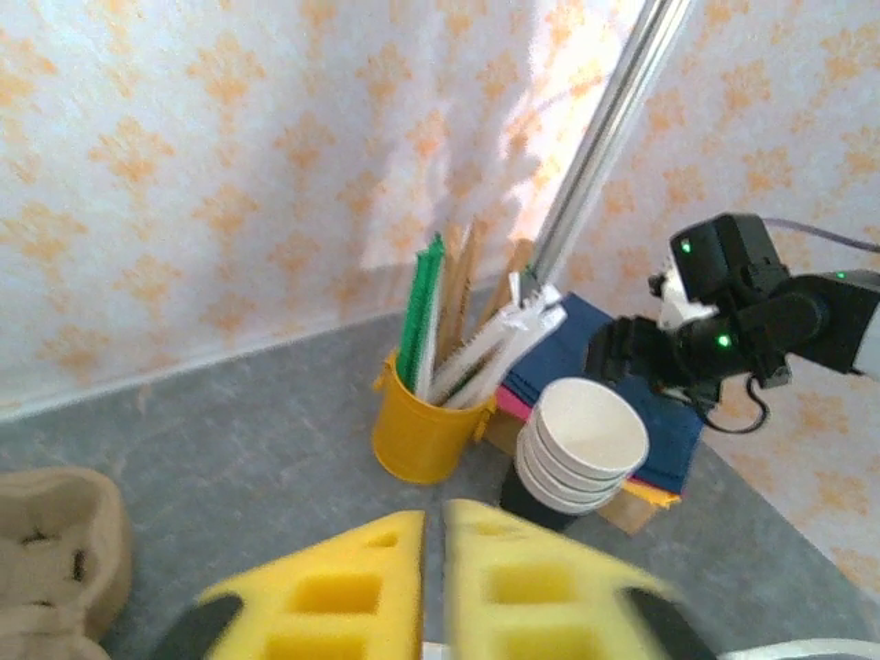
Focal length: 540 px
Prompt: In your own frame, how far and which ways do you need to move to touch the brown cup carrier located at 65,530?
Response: Left: 26 centimetres, then down: 21 centimetres, then forward: 20 centimetres

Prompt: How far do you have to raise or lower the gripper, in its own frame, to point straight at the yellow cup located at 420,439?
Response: Down: 22 centimetres

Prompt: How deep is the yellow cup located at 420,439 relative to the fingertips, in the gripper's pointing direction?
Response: ~32 centimetres

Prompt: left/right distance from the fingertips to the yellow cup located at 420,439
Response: Left: 2 centimetres

